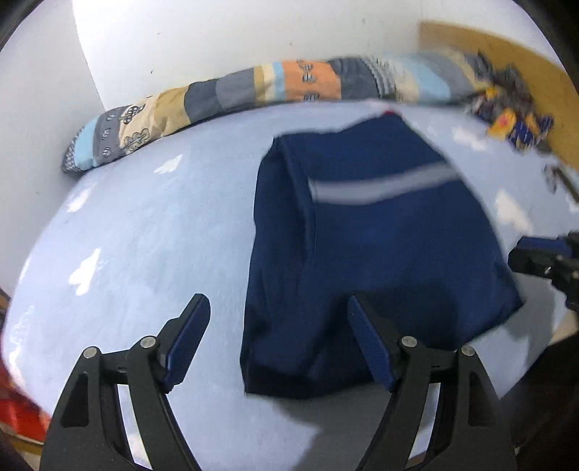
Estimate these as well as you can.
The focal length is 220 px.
* **distant one of pixel (353, 165), pixel (188, 170):** pixel (188, 170)
* **depth separation pixel (317, 402) to pixel (180, 67):** 629 mm
* **far object pixel (103, 145) vs pixel (403, 276):** pixel (103, 145)
* **distance from camera to pixel (218, 263):** 251 mm
* **distance from pixel (403, 276) to pixel (103, 145):** 870 mm
* **line length pixel (317, 402) to pixel (218, 263):** 182 mm
